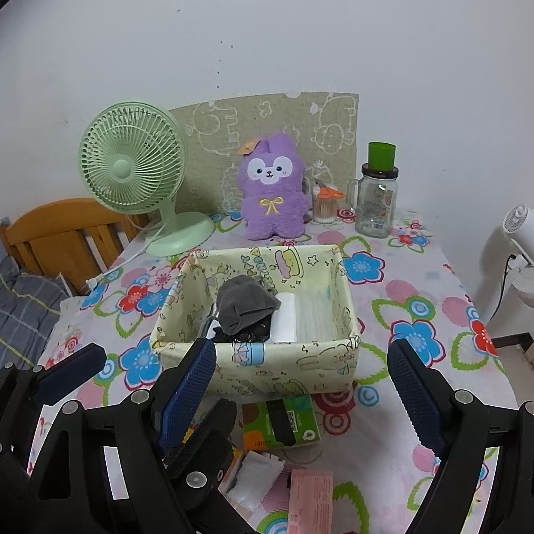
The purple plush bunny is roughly 12 cm across.
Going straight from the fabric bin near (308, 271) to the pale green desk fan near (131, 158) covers 34 cm.
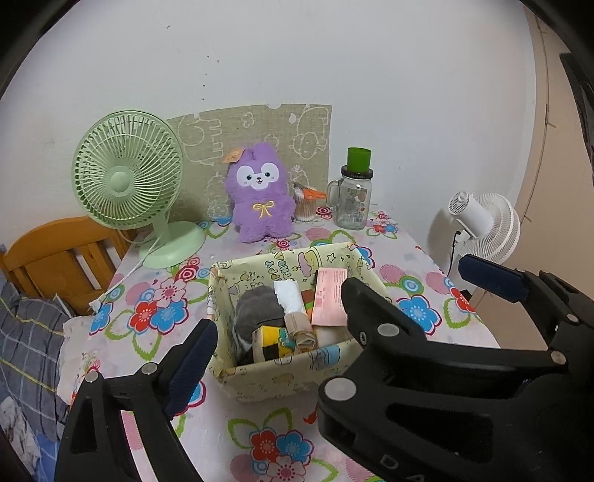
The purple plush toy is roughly 12 cm across.
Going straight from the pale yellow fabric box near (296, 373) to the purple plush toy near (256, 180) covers 39 cm.
